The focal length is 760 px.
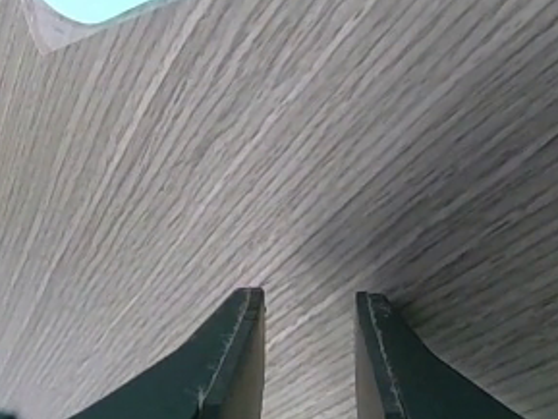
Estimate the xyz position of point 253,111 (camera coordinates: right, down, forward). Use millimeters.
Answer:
(-5, -21, 159)

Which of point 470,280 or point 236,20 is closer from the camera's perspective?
point 470,280

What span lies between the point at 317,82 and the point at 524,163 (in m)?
0.044

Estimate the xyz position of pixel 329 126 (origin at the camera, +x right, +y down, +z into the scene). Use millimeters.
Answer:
(10, -16, 143)

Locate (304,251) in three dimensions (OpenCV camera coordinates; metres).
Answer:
(0.006, 0.009, 0.163)

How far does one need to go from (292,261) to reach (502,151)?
6.3cm

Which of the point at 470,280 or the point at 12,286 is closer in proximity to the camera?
the point at 470,280

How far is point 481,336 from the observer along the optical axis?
13.3 cm

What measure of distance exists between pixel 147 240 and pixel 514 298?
4.57 inches

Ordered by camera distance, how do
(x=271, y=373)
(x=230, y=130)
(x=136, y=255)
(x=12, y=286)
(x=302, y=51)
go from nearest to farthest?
1. (x=302, y=51)
2. (x=230, y=130)
3. (x=271, y=373)
4. (x=136, y=255)
5. (x=12, y=286)

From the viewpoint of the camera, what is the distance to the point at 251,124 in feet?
0.526

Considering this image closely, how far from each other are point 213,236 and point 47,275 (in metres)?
0.114

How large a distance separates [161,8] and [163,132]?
3.1 cm

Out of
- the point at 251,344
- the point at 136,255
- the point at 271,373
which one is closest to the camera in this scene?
the point at 251,344

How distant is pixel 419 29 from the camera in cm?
12.0

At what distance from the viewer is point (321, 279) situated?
0.529ft

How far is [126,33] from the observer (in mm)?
184

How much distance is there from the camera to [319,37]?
0.449ft

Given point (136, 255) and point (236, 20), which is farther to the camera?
point (136, 255)

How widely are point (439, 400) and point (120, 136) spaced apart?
138mm

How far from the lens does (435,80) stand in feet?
0.398

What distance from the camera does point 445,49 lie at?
0.386 ft

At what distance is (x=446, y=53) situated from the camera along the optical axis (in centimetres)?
11.8
